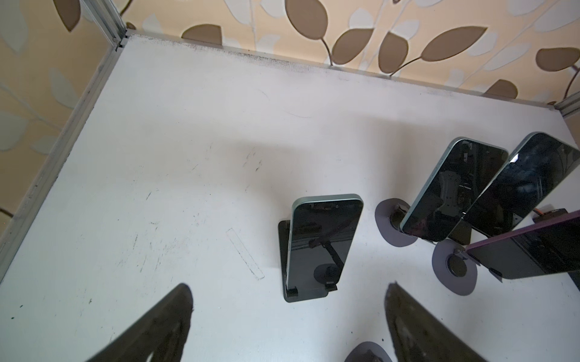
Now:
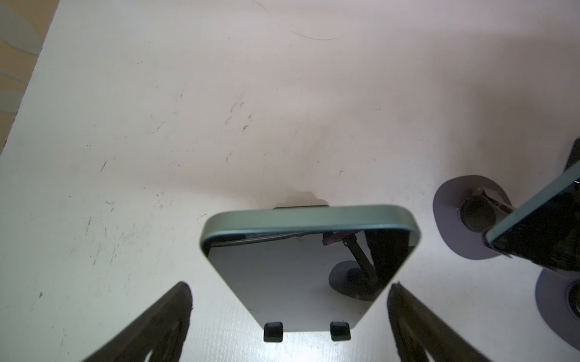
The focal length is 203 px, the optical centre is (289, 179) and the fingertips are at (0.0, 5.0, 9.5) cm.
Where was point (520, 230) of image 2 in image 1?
[412, 220]
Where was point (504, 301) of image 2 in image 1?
[417, 270]
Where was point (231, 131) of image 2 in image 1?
[247, 171]
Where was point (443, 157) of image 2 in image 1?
[377, 188]
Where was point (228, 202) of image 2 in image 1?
[248, 219]
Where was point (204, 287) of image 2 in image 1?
[232, 281]
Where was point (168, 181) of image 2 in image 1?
[202, 205]
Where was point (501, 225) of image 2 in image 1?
[404, 218]
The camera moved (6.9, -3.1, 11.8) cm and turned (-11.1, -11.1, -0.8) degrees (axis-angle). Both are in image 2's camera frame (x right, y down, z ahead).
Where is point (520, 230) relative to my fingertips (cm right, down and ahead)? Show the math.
Same point in image 1: (412, 220)
Lens distortion: small
With the camera's turn undone = (412, 220) rotated by (11.1, 11.1, 0.8) degrees = (469, 185)
Shift in x = 469 - 520 = -51 px
Pixels from centre = 469 - 289 = 180 px
Depth = (focal length * move right - pixels from centre * move ahead) / shift = (203 * 6.9 - 180 * 11.8) / (-51) = (1400.7 - 2124) / (-51) = -723.3 / (-51) = 14.2 cm
Right of the camera ~ 16.3 cm
Down from the camera ~ 3.3 cm
From the fingertips = (right, down, depth) - fingertips = (16.3, 3.3, 14.2) - (0.0, 5.0, 9.5) = (16.3, -1.7, 4.7) cm
Would closing now pinch that exact spot? no
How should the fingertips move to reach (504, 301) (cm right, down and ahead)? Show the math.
Same point in image 1: (417, 270)
Lens distortion: small
With the camera's turn undone = (417, 270) rotated by (11.1, 11.1, 0.8) degrees = (467, 238)
Shift in y = 238 - 301 = -63 px
Pixels from centre = 238 - 179 = 59 px
Depth = (focal length * move down - pixels from centre * move ahead) / shift = (203 * (-3.1) - 59 * 11.8) / (-63) = (-629.3 - 696.2) / (-63) = -1325.5 / (-63) = 21.0 cm
Right of the camera ~ 22.4 cm
Down from the camera ~ 11.8 cm
From the fingertips = (right, down, depth) - fingertips = (22.4, 11.8, 21.0) - (0.0, 5.0, 9.5) = (22.4, 6.8, 11.5) cm
Would closing now pinch that exact spot? no
